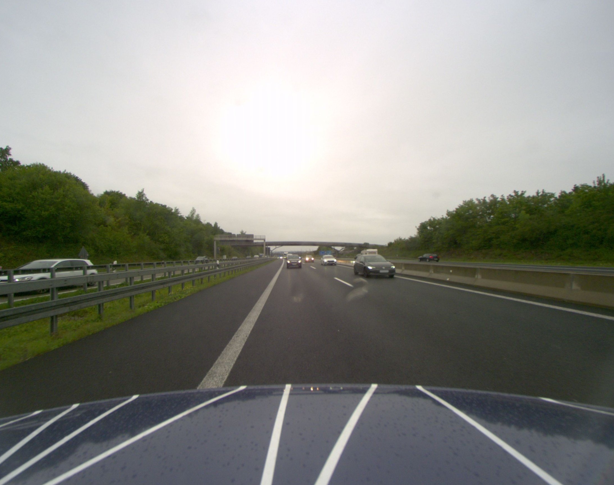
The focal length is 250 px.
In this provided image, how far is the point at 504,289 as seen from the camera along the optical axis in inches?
384

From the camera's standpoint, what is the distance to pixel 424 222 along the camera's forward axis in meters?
63.7

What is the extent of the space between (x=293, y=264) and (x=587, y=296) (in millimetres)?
25087

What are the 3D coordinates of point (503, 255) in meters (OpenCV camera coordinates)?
(27.84, 2.00, 38.61)

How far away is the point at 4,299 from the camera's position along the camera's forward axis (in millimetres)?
3900

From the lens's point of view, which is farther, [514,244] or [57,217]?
[514,244]

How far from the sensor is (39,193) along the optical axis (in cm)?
2599

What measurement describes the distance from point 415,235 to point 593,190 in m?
38.3

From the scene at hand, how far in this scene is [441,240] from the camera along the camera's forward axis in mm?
58171

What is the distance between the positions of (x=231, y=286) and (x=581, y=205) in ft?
139

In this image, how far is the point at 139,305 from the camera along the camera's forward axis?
917 cm

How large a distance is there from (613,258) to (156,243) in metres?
62.1

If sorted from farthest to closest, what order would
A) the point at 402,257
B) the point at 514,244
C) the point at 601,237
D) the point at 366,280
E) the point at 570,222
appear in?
1. the point at 402,257
2. the point at 514,244
3. the point at 570,222
4. the point at 601,237
5. the point at 366,280

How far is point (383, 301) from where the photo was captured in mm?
8869

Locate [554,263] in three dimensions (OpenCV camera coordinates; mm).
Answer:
(25499, 2350, 28380)

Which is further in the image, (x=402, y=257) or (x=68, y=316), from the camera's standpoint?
(x=402, y=257)

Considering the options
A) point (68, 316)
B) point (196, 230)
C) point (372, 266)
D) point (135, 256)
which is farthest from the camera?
point (196, 230)

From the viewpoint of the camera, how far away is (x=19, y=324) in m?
4.00

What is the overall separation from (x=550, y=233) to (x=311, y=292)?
37617 mm

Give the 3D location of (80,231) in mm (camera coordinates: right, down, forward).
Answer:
(-27920, -1310, 29337)

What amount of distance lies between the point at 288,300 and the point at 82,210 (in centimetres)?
3465

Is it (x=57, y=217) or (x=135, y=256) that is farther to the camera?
(x=135, y=256)

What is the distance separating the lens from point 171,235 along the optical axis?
53.1 m
